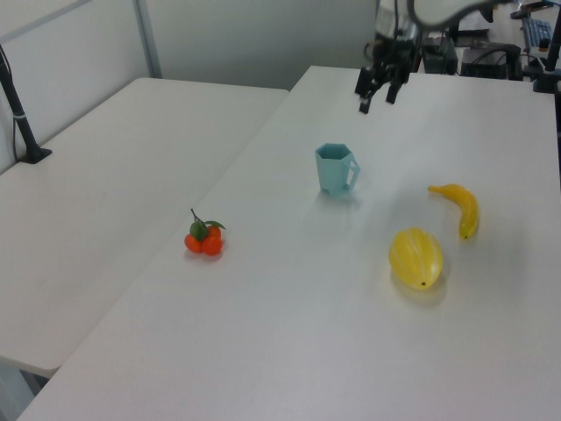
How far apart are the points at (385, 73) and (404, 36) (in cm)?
9.1
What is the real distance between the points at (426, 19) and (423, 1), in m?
0.03
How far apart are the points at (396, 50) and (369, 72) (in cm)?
6.6
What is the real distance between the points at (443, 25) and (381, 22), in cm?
16.3
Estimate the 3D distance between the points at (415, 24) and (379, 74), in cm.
11.6
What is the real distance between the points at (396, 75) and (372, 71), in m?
0.08
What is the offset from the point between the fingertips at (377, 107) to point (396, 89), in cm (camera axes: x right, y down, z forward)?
4.2, -3.8, -0.2
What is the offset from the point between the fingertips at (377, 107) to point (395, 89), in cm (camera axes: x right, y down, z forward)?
4.0, -4.0, 0.0
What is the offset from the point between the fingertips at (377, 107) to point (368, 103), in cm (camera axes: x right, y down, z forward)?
-2.8, 0.1, -5.0
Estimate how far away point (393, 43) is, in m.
1.05
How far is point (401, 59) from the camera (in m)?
1.07
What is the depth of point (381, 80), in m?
1.10
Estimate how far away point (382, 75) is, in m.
1.10
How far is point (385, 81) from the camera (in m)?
1.10
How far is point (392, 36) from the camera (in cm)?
104.4
